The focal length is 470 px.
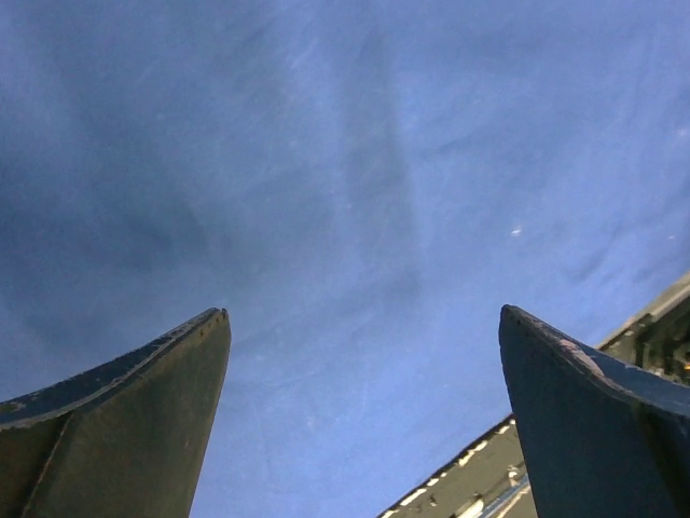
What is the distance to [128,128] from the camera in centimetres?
14.2

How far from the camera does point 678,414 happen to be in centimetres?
6.4

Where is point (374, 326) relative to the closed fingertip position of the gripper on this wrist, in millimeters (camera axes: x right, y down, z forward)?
(8, 12, 62)

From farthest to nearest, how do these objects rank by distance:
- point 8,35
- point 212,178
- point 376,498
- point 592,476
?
point 376,498
point 212,178
point 8,35
point 592,476

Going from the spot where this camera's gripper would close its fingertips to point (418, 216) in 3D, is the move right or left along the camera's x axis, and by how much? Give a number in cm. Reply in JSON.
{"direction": "right", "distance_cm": 2.7}

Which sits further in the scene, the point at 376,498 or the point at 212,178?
the point at 376,498

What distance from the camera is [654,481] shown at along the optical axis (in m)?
0.066

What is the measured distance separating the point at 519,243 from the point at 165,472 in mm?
206

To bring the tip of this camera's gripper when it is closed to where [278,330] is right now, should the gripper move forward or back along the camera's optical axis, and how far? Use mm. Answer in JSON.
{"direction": "forward", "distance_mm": 37}

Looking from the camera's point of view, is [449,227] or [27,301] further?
[449,227]

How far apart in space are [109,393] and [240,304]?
0.092m

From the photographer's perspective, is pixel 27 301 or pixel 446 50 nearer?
pixel 27 301

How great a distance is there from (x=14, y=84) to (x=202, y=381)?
0.092 metres

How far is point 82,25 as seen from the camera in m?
0.130

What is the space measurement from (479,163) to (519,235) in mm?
53

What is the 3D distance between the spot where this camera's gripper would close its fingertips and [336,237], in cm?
4.9

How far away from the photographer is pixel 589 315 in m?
0.310

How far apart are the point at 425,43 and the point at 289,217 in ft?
0.296

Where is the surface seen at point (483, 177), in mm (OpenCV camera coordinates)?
(67, -39, 222)

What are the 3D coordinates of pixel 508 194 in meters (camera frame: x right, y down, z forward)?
(0.084, -0.033, 0.234)

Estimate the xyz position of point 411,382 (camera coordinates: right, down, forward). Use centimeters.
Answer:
(3.4, 6.2, 23.3)

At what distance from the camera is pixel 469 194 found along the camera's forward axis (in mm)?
220

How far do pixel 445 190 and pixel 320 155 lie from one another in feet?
0.218

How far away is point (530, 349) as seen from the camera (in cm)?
11.6

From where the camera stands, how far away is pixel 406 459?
246 mm

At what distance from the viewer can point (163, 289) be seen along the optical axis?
15.9cm

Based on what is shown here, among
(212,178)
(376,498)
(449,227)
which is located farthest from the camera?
(376,498)
